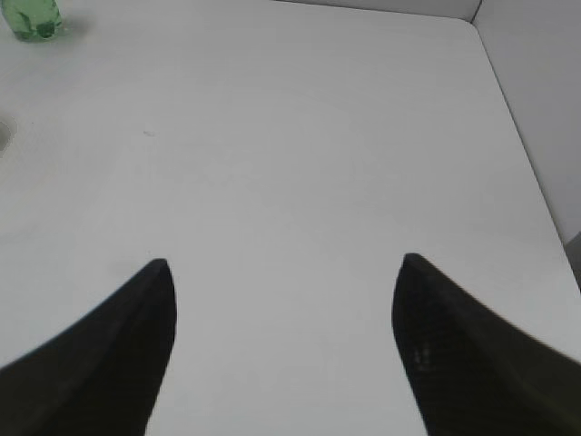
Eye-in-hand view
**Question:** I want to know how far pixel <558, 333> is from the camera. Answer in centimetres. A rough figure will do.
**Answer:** Maybe 36 cm.

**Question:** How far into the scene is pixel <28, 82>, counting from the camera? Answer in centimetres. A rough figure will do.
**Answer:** It's 49 cm away.

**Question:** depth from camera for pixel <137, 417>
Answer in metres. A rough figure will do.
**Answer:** Approximately 0.09 m.

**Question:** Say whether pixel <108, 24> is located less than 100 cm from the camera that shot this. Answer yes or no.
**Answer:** yes

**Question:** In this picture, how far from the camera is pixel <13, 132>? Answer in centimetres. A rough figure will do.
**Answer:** Its depth is about 44 cm.

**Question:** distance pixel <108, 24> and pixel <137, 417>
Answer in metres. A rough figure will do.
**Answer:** My estimate is 0.57 m.

